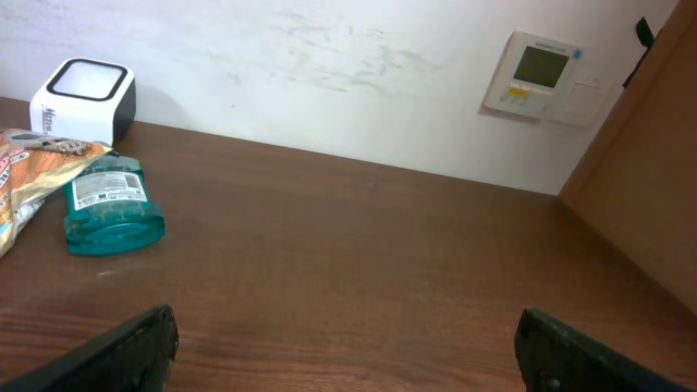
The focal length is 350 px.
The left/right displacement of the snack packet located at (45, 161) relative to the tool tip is 27.1 cm to the left.
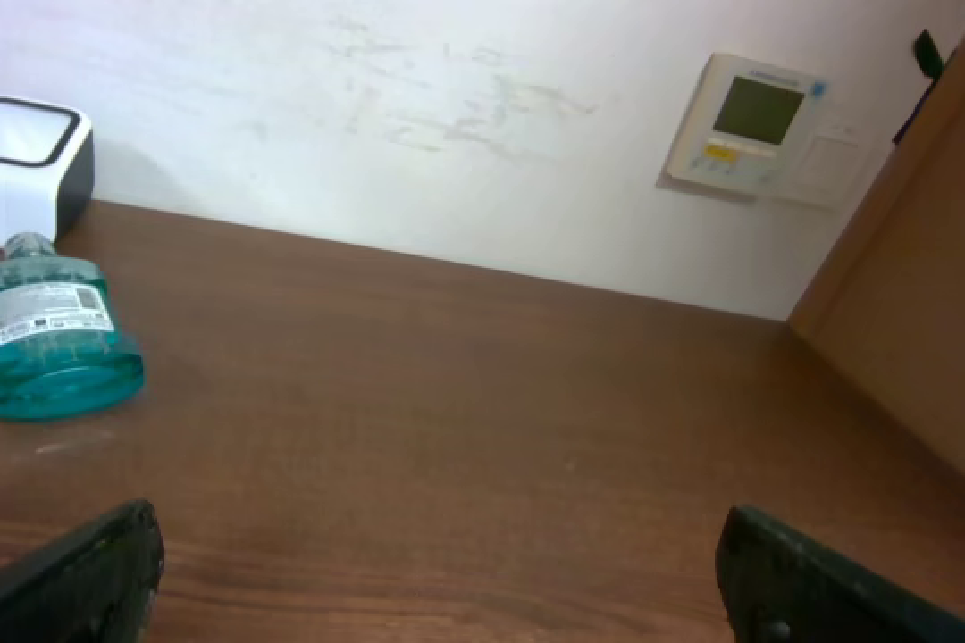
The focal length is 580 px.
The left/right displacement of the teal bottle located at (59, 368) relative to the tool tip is 20.4 cm to the left.
